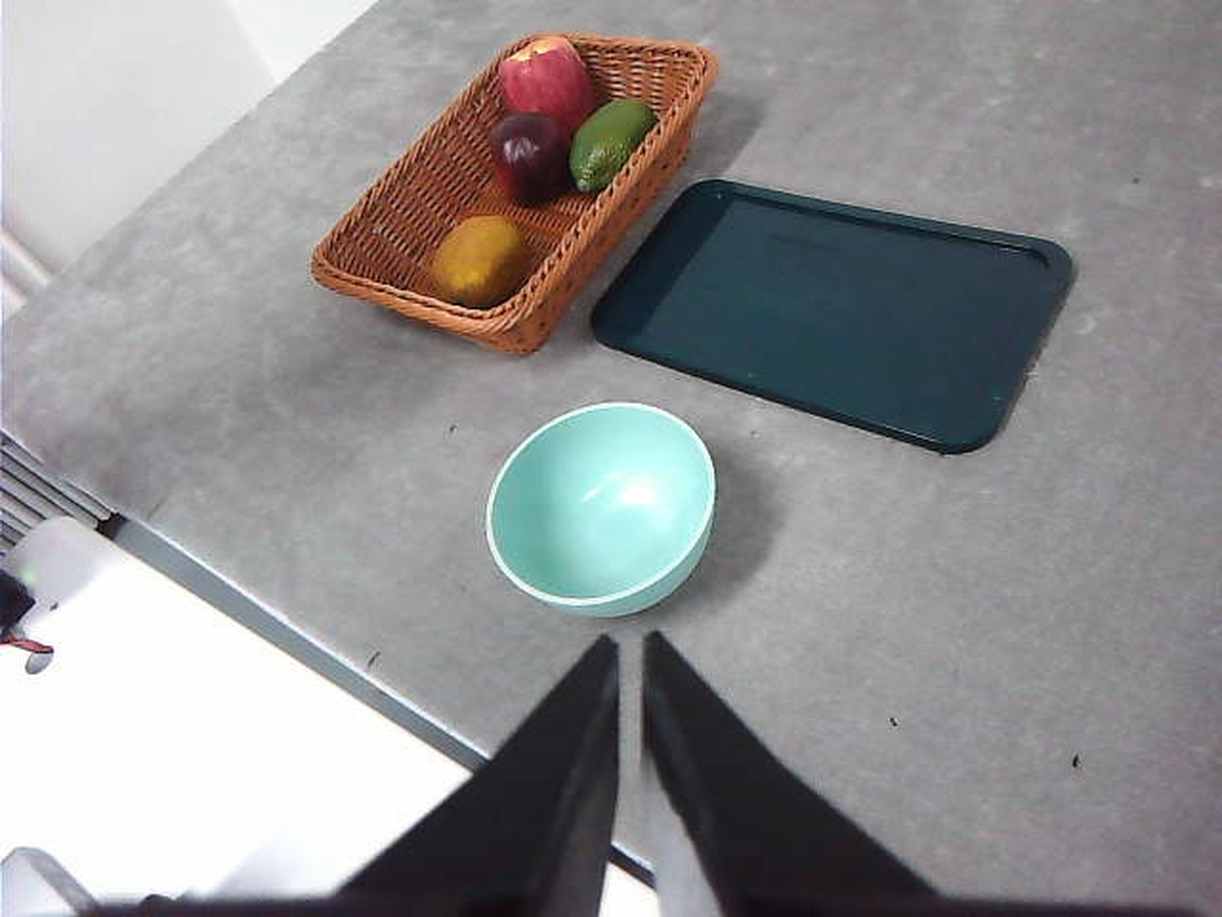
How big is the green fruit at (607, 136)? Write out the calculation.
True span ~ 7.3 cm
Endpoints: (575, 179), (637, 99)
Span in pixels = sqrt((637 - 575)**2 + (179 - 99)**2) = 101 px
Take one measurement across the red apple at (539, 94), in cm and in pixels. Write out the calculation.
True span ~ 6.4 cm
Endpoints: (510, 109), (585, 71)
Span in pixels = sqrt((585 - 510)**2 + (109 - 71)**2) = 84 px
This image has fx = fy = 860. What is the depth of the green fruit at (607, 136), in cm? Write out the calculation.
Depth = focal length * true span / span in pixels = 860 * 7.3 / 101 = 62.2 cm
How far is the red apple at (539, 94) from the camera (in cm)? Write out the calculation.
Depth = focal length * true span / span in pixels = 860 * 6.4 / 84 = 65.5 cm
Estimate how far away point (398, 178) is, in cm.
63.7
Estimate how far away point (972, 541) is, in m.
0.43
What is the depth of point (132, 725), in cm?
48.7
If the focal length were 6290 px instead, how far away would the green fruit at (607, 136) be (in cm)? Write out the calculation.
Depth = focal length * true span / span in pixels = 6290 * 7.3 / 101 = 454.6 cm
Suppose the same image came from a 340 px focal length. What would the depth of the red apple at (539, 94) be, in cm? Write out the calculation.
Depth = focal length * true span / span in pixels = 340 * 6.4 / 84 = 25.9 cm
